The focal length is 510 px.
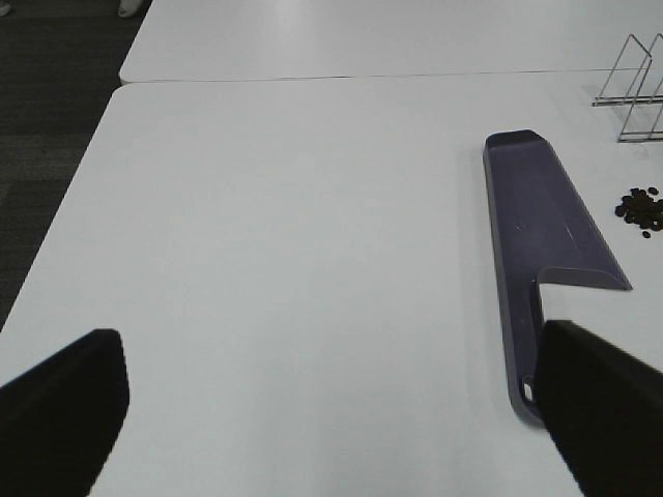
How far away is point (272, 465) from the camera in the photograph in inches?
14.10

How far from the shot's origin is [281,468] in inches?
14.06

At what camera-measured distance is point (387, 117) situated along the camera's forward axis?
24.25 inches

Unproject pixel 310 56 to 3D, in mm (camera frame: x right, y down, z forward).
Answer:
(-26, -232, 702)

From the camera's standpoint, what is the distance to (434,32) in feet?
2.44

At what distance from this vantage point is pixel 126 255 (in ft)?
1.57

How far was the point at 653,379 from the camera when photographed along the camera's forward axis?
0.09 m

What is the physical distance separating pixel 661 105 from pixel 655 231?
20.7 centimetres

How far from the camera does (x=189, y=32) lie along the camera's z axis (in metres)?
0.74

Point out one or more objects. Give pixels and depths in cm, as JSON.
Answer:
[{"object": "grey-purple dustpan", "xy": [539, 229], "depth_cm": 49.7}, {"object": "white table", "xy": [291, 229], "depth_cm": 50.0}]

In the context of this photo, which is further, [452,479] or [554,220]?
[554,220]

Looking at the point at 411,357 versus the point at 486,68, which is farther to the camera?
the point at 486,68

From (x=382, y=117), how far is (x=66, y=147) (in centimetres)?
151.8

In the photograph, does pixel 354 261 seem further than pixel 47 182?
No

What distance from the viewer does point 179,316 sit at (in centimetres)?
43.6

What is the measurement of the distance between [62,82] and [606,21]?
194.6 centimetres

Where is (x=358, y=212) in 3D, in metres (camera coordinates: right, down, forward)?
(0.030, -0.013, 0.515)

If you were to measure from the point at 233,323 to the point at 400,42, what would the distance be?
48.5cm
